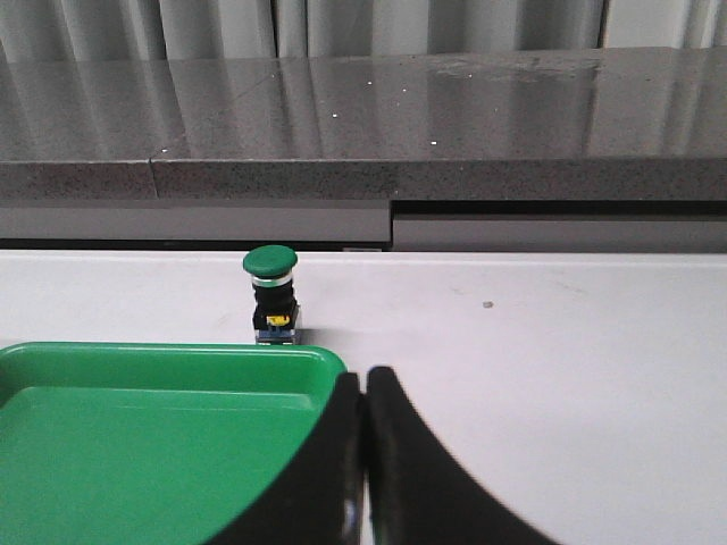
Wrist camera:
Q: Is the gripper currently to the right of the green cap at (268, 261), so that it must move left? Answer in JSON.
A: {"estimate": true}
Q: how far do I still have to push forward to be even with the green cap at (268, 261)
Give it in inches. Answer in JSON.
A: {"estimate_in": 10.4}
